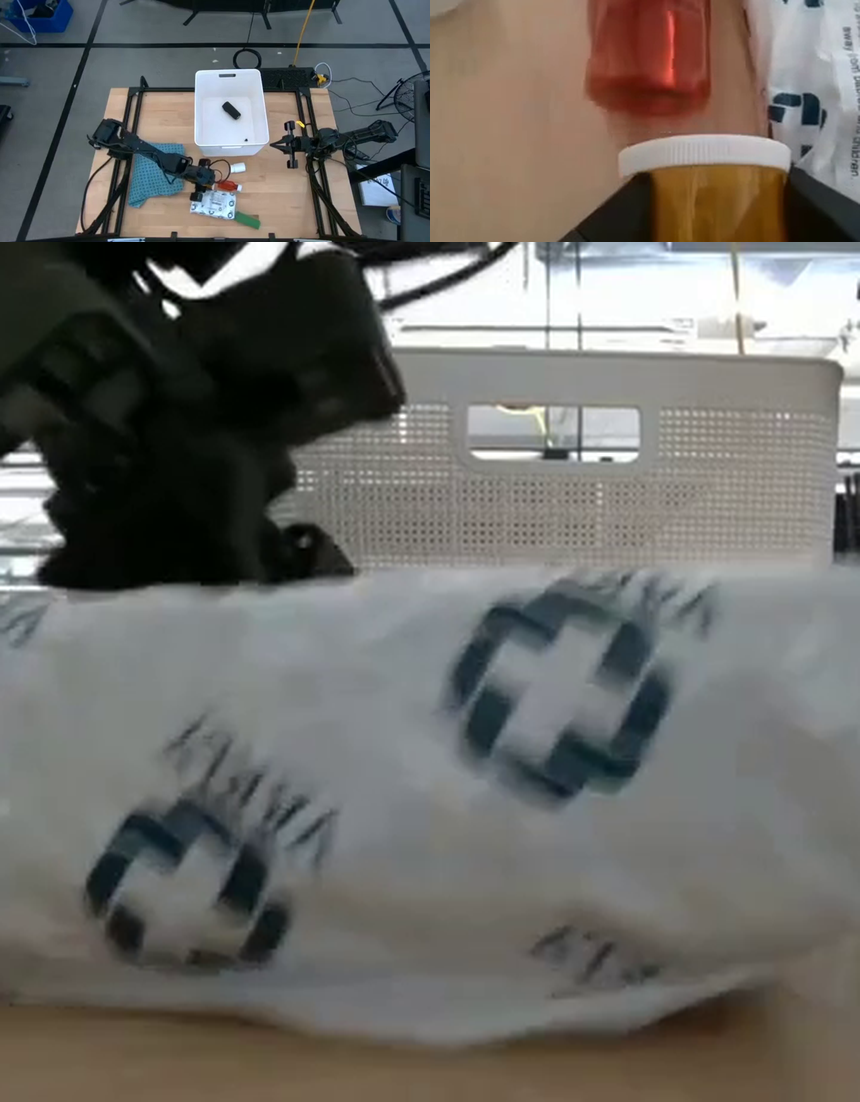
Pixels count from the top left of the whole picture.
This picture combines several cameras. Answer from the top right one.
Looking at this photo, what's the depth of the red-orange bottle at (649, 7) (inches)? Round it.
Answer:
about 5 in
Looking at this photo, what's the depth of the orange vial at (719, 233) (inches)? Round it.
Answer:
about 3 in
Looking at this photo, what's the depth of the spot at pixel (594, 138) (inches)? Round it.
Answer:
about 5 in
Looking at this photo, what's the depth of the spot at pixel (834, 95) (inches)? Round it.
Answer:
about 4 in
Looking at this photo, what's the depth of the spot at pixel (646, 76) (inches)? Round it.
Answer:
about 5 in
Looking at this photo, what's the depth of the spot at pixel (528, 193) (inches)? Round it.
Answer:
about 5 in
